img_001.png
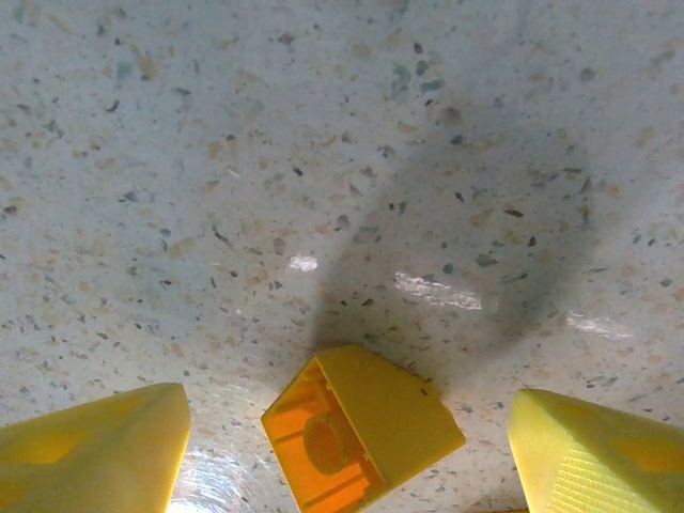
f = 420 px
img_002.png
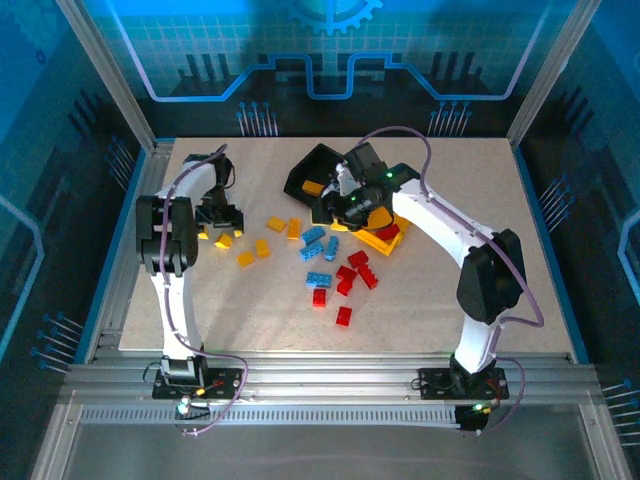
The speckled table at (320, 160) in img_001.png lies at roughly 8 cm from the camera.
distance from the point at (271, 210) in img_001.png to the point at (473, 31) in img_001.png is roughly 5 cm
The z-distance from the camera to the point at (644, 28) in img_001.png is 6 cm.
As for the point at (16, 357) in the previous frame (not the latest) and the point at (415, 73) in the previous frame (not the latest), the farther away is the point at (16, 357) in the previous frame (not the latest).
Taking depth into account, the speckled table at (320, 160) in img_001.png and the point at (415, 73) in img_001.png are 2 cm apart.
